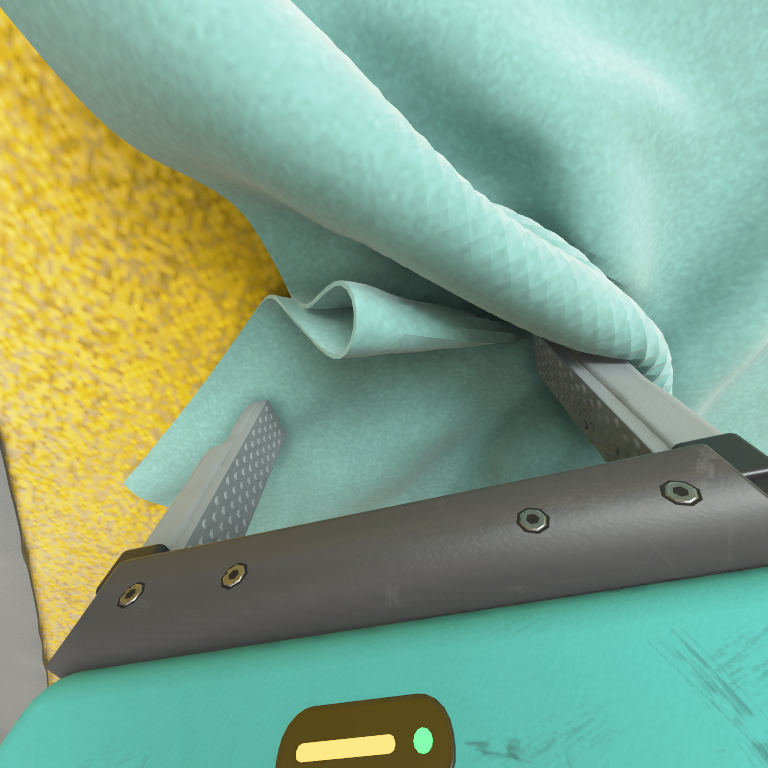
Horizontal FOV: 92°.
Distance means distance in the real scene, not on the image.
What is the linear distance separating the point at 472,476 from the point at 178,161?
161mm

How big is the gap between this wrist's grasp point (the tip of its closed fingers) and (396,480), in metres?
0.05

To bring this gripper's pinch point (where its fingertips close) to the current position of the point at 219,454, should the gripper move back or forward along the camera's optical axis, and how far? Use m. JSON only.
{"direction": "back", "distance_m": 0.028}

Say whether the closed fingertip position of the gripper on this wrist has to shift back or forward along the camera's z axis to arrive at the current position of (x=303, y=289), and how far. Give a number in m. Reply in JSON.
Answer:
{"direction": "back", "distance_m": 0.022}

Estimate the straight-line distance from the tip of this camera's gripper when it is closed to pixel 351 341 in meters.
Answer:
0.06

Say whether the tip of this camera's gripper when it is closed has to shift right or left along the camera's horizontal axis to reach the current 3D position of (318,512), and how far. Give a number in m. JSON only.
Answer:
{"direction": "left", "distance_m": 0.039}

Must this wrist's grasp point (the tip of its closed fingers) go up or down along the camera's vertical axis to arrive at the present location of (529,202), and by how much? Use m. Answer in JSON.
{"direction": "up", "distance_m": 0.060}

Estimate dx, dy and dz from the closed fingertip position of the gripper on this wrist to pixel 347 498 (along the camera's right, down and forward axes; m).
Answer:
(-0.024, 0.055, 0.026)

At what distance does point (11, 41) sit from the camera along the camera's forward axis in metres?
0.10

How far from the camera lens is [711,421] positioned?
0.534ft

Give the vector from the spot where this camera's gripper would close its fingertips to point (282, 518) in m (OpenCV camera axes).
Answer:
(-0.060, 0.071, 0.041)

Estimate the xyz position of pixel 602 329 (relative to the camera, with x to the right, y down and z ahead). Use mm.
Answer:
(57, -14, 95)

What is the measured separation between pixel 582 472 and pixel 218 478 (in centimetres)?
10.1

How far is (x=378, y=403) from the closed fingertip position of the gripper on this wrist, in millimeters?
14

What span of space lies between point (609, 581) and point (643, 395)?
6.1cm

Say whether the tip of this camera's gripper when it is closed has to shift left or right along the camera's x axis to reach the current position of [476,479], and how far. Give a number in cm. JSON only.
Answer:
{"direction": "right", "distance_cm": 3.7}

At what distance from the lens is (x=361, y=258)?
13.1cm

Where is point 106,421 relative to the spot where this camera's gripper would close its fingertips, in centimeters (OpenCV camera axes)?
(-13.5, 1.7, 1.7)

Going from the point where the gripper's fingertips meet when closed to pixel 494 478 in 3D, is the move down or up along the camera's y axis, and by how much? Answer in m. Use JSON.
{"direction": "down", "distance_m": 0.041}

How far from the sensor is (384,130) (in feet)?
0.23
